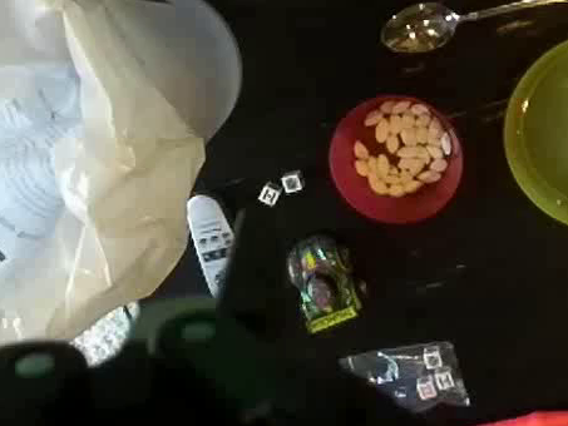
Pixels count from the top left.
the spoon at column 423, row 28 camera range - 81.6 cm
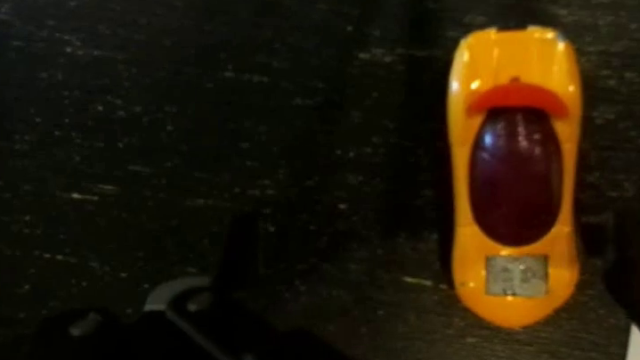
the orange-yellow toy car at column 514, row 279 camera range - 15.3 cm
